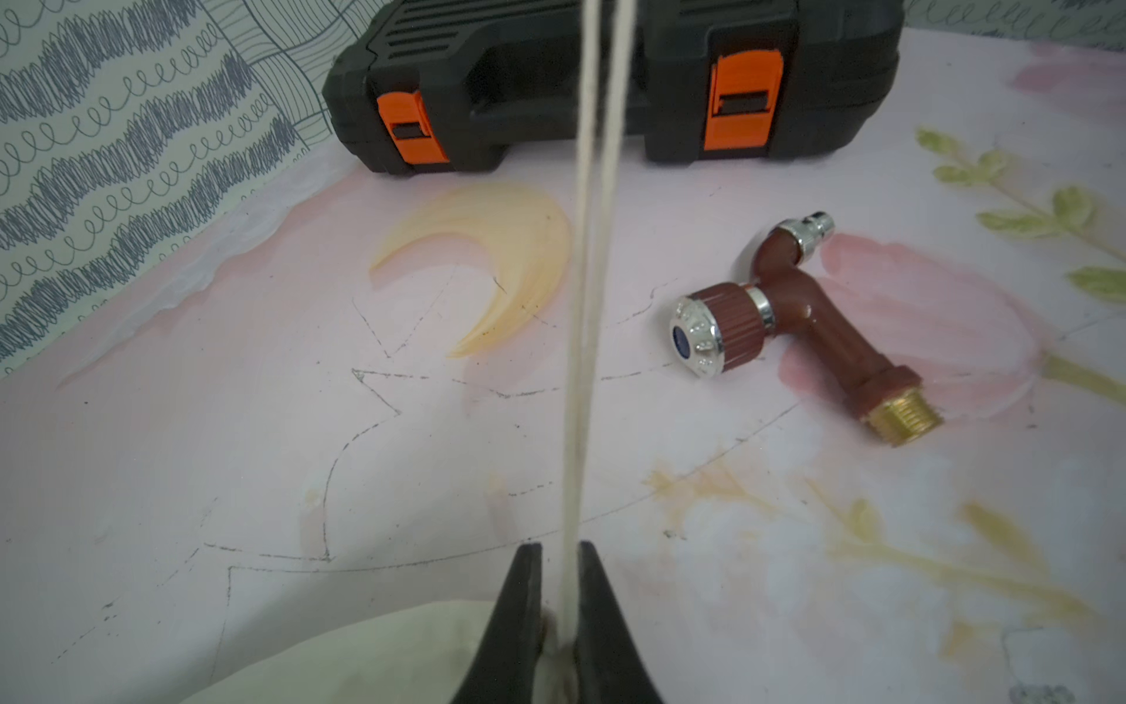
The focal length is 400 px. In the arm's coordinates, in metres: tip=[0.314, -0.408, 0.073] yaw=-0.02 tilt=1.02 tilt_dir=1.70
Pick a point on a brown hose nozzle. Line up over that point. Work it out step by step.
Brown hose nozzle: pixel (725, 321)
Going straight down, the gripper lands at: (604, 576)
Offset right in the picture ≈ 0.062 m
Offset up in the picture ≈ 0.088 m
Picture right, in the arm's axes = (cos(yaw), sin(yaw)) = (cos(-0.02), sin(-0.02)) = (1.000, -0.020)
Picture up, in the arm's axes = (-sin(yaw), cos(yaw)) = (0.020, 1.000)
Move = offset right · picture right + offset up · picture up = 0.062 · (1.000, -0.020) + 0.088 · (0.020, 1.000) = (0.064, 0.087) m
Target = tip + move = (0.314, -0.408) + (0.064, 0.087) = (0.378, -0.321) m
Distance to move = √(0.064² + 0.087²) = 0.108 m
Lined up already (within 0.02 m)? 0.108 ≥ 0.02, so no
